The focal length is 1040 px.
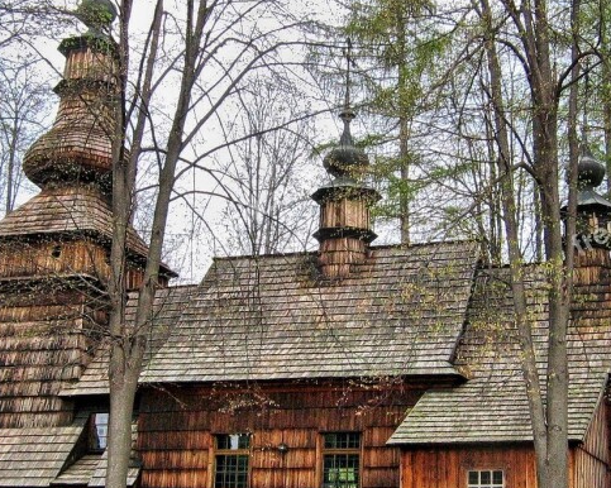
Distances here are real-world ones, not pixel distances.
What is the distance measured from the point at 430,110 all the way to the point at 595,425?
632cm

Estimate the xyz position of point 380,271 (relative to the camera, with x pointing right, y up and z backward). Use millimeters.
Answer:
(1488, -544, -20868)

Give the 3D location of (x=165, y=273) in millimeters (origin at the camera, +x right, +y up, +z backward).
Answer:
(-3253, -689, -24075)

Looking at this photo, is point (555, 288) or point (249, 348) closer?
point (555, 288)

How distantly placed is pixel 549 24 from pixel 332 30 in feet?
10.7

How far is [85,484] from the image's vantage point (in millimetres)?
18500

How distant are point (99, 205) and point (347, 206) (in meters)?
5.66

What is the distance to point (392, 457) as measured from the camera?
18005 mm

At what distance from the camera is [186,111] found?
1565 centimetres

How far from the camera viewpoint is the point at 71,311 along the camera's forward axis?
66.4ft

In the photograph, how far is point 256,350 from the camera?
1960cm

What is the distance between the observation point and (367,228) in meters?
21.2

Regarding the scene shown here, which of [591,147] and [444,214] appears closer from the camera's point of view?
[444,214]

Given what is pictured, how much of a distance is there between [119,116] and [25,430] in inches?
299

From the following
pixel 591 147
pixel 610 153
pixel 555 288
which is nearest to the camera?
pixel 555 288

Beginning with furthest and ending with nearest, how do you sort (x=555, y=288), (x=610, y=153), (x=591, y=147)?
(x=610, y=153) → (x=591, y=147) → (x=555, y=288)

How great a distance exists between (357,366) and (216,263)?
4.67 meters

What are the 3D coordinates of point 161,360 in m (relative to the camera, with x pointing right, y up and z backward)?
(-2.78, -2.25, -19.99)

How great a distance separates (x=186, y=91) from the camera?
616 inches

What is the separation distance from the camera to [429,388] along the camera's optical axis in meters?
18.1

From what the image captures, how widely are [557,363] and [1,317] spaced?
12.6m

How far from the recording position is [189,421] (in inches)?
763
